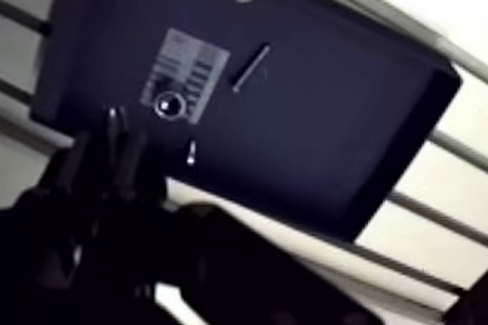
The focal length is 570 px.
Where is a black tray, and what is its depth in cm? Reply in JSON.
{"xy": [310, 138], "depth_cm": 33.2}
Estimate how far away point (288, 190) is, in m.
0.350
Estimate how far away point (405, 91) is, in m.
0.314
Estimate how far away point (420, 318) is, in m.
0.394
